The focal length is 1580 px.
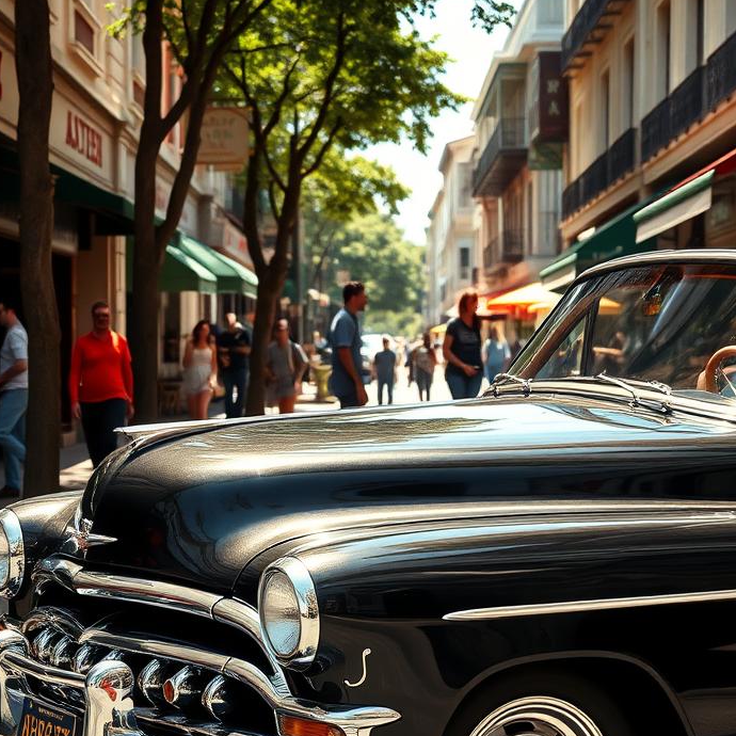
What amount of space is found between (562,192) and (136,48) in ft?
73.4

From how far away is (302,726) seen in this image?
3.63m

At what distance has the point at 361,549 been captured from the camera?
149 inches

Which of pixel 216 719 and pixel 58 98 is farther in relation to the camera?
pixel 58 98

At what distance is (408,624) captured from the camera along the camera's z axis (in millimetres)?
3682

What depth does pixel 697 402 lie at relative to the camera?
4.76 meters

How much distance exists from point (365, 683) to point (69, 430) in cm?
1800

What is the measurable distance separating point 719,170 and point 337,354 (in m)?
4.19

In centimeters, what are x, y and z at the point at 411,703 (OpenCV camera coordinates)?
(10, 78, 366)

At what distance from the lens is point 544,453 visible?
4406mm

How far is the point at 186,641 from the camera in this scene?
3993 millimetres

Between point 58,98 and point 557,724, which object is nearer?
point 557,724

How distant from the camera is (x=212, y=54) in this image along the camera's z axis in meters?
15.7

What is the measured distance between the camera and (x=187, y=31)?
667 inches

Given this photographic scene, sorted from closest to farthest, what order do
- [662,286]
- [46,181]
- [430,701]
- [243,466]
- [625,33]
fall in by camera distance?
[430,701]
[243,466]
[662,286]
[46,181]
[625,33]

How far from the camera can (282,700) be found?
3.64 m

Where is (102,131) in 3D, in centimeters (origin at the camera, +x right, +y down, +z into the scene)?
(-369, -329, 2195)

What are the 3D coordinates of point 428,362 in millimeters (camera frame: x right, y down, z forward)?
(1283, -123, 33683)

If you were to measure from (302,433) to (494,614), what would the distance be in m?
1.15

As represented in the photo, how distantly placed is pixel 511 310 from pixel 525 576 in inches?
1153

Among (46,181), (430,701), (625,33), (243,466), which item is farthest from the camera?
(625,33)

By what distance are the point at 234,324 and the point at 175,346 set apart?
335 inches
